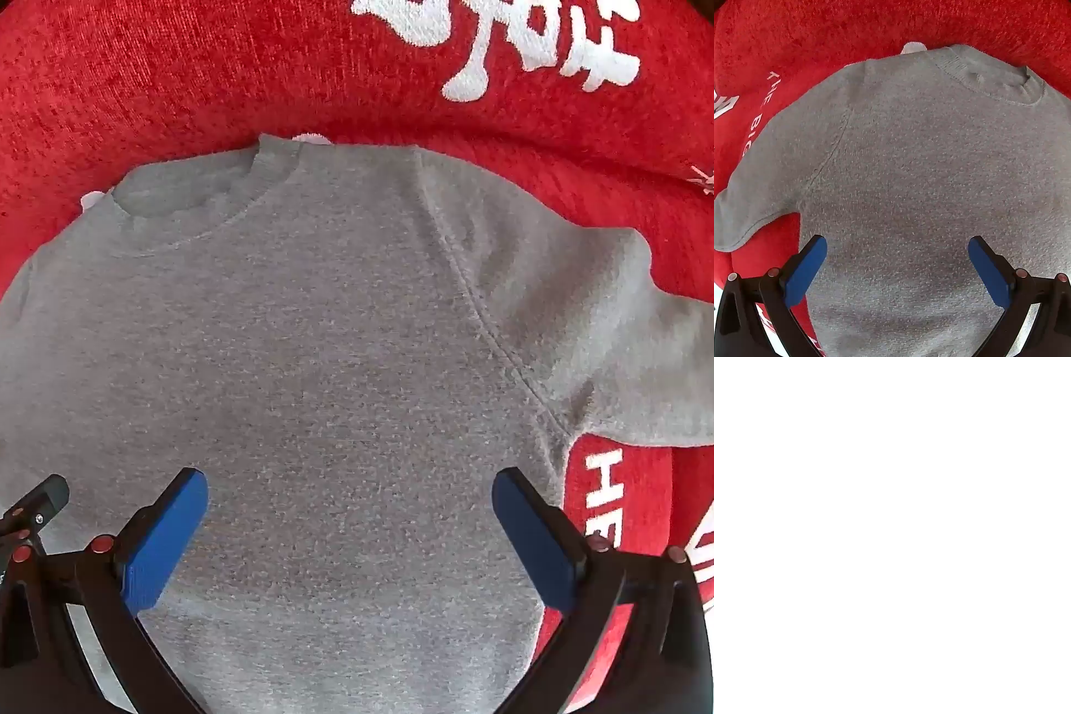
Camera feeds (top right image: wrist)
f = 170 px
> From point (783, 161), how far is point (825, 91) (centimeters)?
8.4 centimeters
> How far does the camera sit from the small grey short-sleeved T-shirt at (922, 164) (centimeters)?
12.7 centimeters
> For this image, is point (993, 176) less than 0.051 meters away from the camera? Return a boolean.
false
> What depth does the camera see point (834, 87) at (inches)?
6.0 inches
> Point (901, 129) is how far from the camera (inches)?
5.3 inches
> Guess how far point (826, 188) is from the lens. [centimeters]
13.2 centimeters
